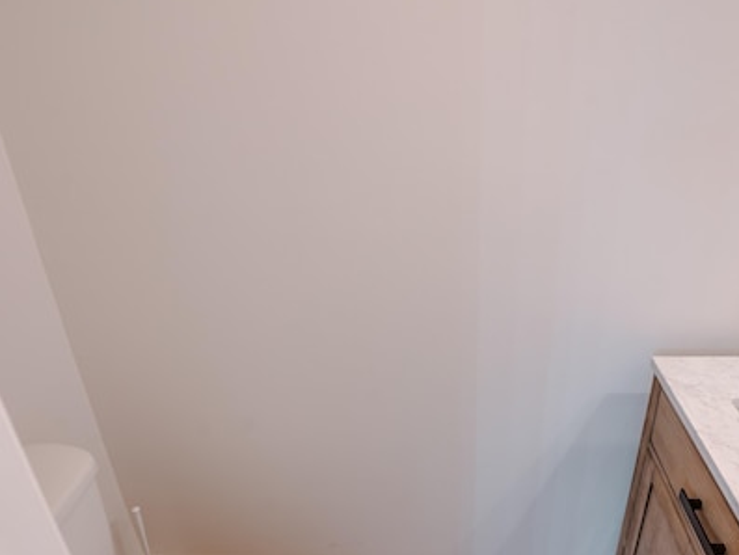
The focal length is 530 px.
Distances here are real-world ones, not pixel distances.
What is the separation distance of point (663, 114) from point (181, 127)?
105 cm

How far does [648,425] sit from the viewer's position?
1.26 m

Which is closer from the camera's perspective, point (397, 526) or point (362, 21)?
point (362, 21)

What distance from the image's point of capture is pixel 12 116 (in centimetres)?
130

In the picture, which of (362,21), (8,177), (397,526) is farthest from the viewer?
(397,526)

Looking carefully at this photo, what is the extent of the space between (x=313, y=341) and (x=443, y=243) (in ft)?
1.42

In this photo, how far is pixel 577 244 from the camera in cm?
121

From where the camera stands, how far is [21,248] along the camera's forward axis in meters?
1.38

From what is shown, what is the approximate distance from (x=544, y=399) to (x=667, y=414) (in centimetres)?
32

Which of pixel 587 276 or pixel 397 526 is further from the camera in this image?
pixel 397 526

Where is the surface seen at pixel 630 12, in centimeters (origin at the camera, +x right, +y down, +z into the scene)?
(53, -53, 102)

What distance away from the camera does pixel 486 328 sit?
4.33 ft

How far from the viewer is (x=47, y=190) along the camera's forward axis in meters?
1.36

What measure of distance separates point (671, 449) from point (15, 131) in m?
1.63

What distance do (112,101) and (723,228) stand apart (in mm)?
1397

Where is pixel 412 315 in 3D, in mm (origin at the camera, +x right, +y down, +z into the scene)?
(116, 99, 1339)

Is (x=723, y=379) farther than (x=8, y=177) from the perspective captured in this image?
No

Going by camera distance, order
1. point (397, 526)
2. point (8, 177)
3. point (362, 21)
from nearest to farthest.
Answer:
point (362, 21) < point (8, 177) < point (397, 526)

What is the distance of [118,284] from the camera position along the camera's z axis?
1.42 meters

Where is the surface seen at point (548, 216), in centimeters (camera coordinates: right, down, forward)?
(42, -14, 120)

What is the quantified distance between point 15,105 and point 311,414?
980mm

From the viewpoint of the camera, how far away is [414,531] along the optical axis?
1618 mm

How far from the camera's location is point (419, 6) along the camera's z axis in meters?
1.09
